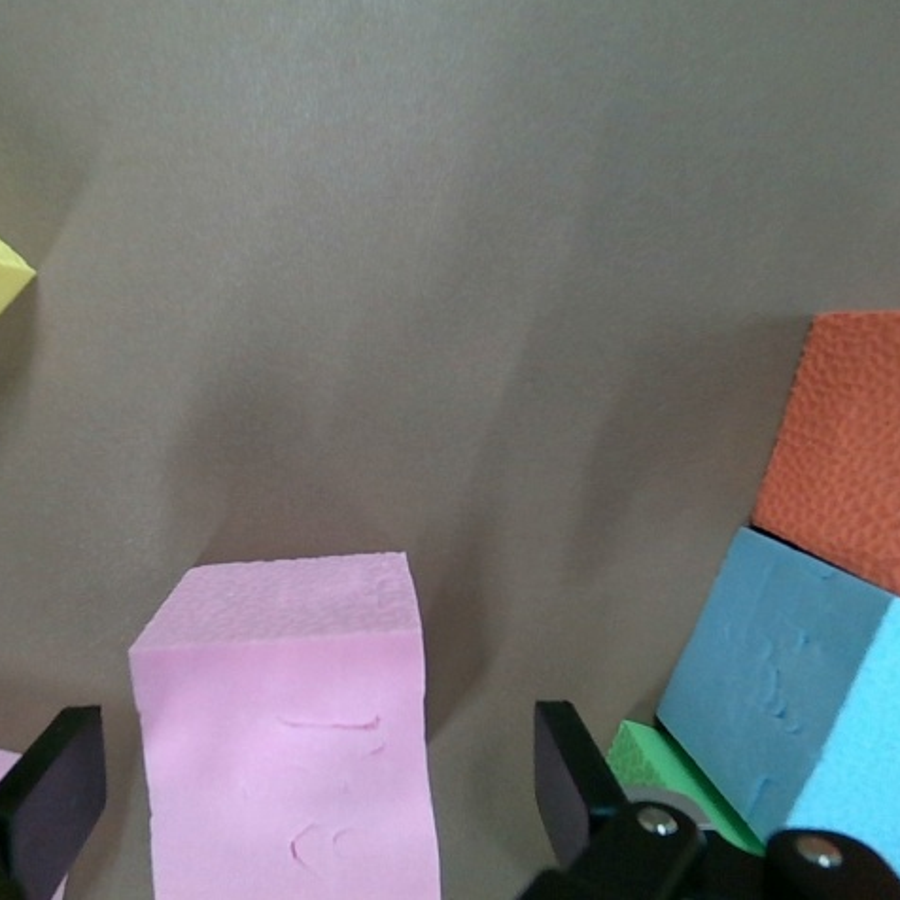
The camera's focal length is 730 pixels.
1. How far ahead along the tool axis is the green block at pixel (647, 759) from the TCP?
2.4 cm
2. Aligning with the pink block at pixel (276, 672). Lateral correction? Vertical correction?
0.7 cm to the left, 1.9 cm up
3. Does reaching the green block at pixel (647, 759) mean moving the hand left or right?
Right
4. What move in the gripper's own frame would carry the fingertips to the blue block at pixel (819, 687)?
10.8 cm to the right, 0.9 cm up, 0.8 cm back
5. The gripper must shift which way to line up with the orange block at pixel (865, 488), left or right?
Right
6. Based on the wrist camera, what up or down move of the end effector aligns it with the orange block at pixel (865, 488)?
5.1 cm up
